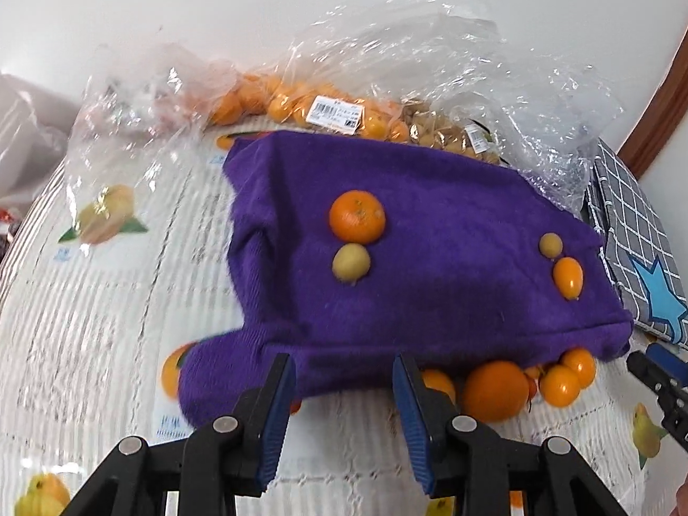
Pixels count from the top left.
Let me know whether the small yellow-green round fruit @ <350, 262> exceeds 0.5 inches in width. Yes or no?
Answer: Yes.
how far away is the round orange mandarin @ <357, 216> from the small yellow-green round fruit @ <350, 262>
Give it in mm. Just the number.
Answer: 36
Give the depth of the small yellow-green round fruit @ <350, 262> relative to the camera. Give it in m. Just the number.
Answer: 0.211
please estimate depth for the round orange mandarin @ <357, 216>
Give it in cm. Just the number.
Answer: 22.5
